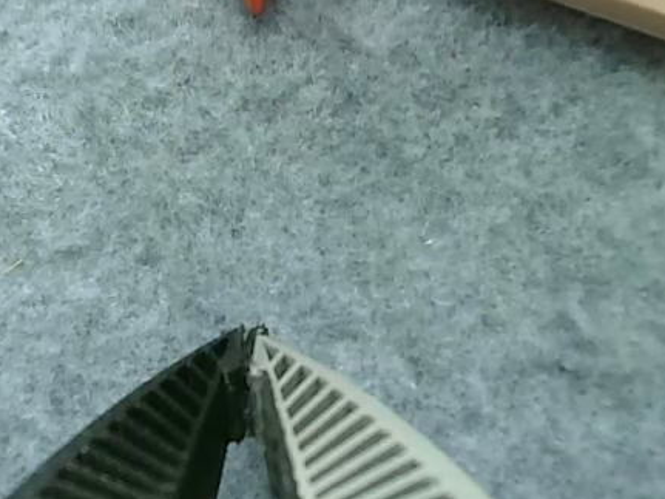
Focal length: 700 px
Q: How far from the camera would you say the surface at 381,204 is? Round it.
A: Its depth is about 5 inches.
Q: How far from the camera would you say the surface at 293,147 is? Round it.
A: Its depth is about 5 inches.
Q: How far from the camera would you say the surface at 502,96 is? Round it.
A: Its depth is about 5 inches.
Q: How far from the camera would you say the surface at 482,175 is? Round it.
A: Its depth is about 5 inches.
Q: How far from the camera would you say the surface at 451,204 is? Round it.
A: Its depth is about 5 inches.
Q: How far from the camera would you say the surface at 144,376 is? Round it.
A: Its depth is about 5 inches.
